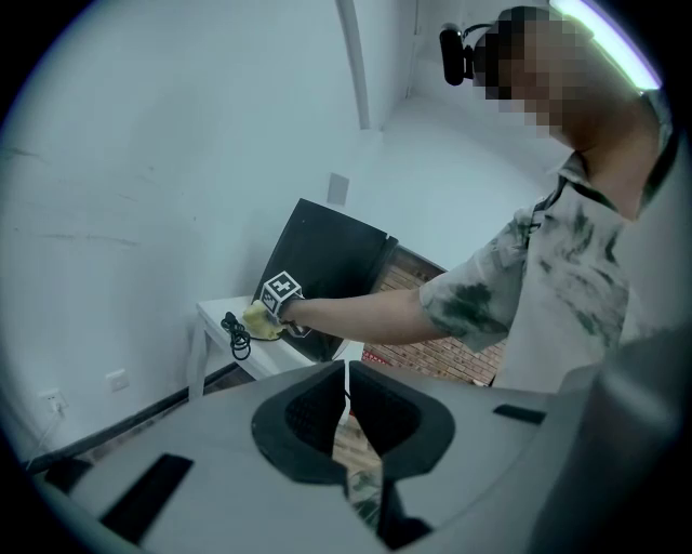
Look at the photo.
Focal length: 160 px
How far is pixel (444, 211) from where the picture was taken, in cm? 115.3 cm
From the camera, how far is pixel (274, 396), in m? 0.058 m
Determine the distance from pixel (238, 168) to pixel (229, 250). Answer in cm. 34.4 cm
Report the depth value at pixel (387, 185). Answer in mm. 1237 mm
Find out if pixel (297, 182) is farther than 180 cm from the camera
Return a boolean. false
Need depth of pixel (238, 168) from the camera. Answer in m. 0.475 m
